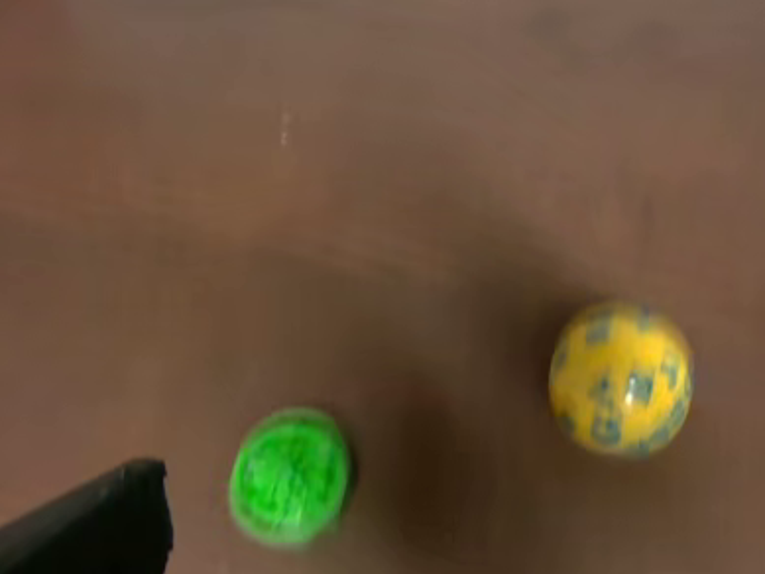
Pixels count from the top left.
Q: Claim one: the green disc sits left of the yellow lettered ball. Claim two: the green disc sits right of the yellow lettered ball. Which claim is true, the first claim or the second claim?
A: the first claim
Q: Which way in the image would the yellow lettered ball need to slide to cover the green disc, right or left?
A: left
